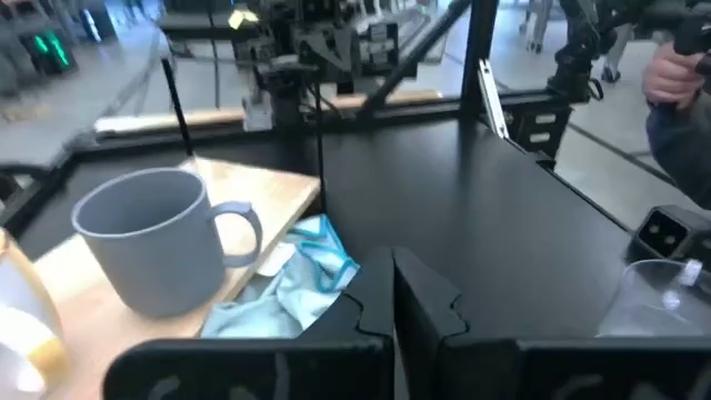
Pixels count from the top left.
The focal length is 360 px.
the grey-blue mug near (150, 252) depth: 0.239 m.
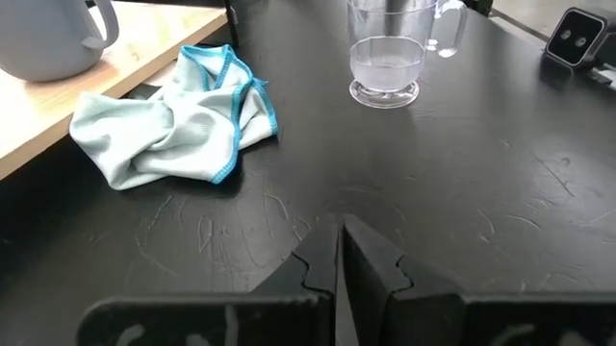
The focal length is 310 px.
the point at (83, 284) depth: 0.181 m.
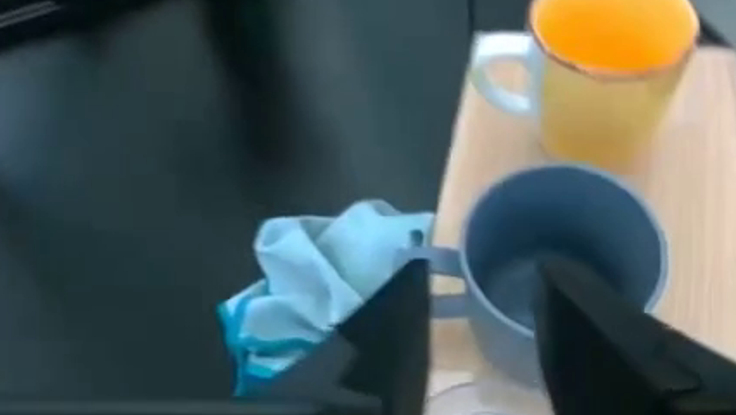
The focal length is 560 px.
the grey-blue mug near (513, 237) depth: 0.288 m.
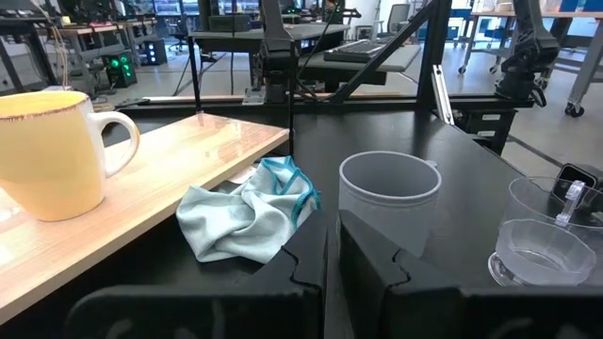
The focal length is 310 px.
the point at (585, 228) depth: 0.211 m.
